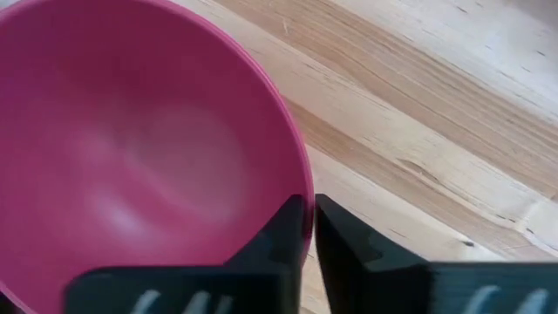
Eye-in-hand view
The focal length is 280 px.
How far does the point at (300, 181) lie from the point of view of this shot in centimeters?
10.0 cm
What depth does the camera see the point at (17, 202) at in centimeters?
11.7 cm
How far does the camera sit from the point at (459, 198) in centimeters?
16.9 cm
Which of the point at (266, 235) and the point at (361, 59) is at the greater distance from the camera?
The point at (361, 59)
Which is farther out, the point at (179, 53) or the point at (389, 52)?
The point at (389, 52)
